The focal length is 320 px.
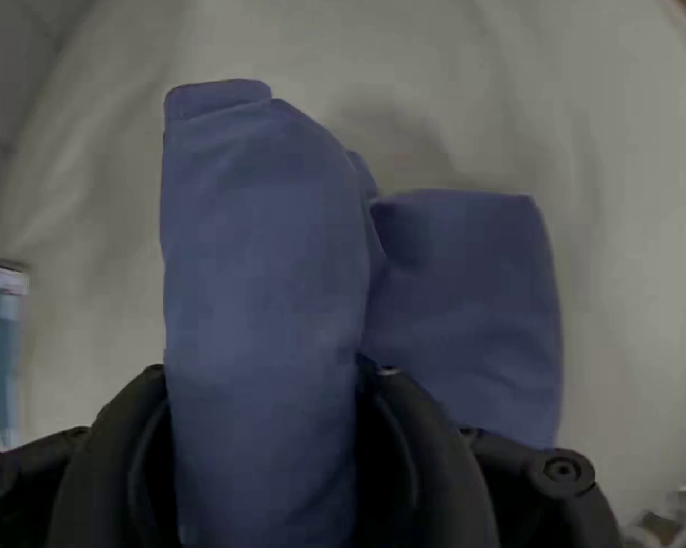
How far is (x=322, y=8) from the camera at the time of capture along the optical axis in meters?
0.200

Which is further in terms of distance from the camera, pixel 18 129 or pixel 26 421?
pixel 18 129

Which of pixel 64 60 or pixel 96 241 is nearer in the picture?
pixel 96 241

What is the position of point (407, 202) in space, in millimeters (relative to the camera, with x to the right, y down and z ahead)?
(36, -38, 170)

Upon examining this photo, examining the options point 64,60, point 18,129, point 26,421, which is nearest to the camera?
point 26,421

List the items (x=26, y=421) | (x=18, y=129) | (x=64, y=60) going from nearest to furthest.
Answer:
(x=26, y=421), (x=18, y=129), (x=64, y=60)

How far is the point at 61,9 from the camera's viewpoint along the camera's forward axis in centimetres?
18.5

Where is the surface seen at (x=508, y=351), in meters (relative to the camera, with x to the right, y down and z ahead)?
(0.092, 0.044, 0.160)

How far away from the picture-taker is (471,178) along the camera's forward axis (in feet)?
0.568

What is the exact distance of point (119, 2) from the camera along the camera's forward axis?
0.228m

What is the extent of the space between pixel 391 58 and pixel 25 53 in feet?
1.310

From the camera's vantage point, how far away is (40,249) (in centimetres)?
17.8

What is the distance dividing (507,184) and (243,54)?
0.689 feet

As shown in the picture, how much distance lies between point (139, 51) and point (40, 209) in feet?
0.600

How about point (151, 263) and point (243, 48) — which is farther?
point (243, 48)

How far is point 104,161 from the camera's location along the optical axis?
187 millimetres

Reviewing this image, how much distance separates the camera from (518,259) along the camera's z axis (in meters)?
0.169

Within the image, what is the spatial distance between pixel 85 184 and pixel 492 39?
0.351 metres

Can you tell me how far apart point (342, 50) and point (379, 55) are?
0.027 m

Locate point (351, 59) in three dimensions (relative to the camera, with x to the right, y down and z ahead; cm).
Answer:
(1.3, -14.9, 18.9)

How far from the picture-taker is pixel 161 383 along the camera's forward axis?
3.34 inches

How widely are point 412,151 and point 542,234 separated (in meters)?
0.095

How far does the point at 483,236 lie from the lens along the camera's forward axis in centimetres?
16.8
